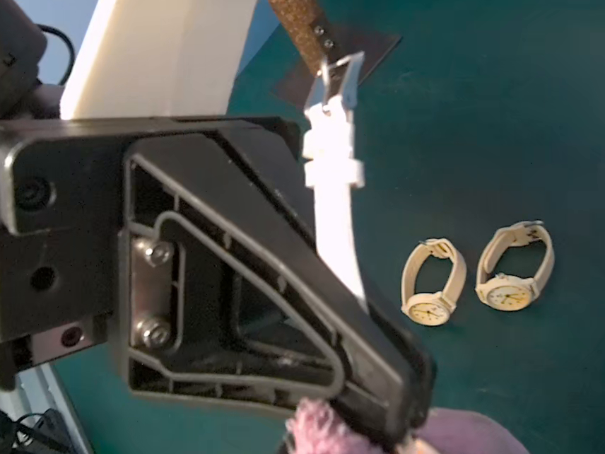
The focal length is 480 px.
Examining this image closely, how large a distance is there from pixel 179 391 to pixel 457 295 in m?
0.310

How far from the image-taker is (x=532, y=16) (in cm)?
52.2

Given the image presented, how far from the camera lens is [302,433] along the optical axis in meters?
0.091

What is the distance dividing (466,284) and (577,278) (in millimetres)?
79

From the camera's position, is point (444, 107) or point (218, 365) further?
point (444, 107)

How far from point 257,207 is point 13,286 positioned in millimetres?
62

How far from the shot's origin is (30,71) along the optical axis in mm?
168

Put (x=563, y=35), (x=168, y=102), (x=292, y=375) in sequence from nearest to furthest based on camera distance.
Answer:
(x=292, y=375)
(x=168, y=102)
(x=563, y=35)

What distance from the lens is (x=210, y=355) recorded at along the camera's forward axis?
0.418 feet

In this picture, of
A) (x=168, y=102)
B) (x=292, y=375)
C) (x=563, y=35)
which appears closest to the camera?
(x=292, y=375)

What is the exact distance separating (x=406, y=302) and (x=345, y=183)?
1.026ft

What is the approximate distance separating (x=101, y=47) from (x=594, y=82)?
1.508 feet

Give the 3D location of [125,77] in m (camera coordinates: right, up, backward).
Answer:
(-0.046, 0.036, -0.120)

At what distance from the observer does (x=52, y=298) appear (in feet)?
0.396

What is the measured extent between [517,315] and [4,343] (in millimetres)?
338

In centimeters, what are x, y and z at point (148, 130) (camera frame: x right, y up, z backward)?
(-3.9, 2.3, -11.9)

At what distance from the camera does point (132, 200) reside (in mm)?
118

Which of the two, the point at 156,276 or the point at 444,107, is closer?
the point at 156,276

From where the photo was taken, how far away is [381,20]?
666mm

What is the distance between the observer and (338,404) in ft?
0.327

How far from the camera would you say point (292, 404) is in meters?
0.107

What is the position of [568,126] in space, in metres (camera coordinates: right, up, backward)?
(0.238, 0.085, -0.425)

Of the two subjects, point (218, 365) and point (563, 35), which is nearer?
point (218, 365)
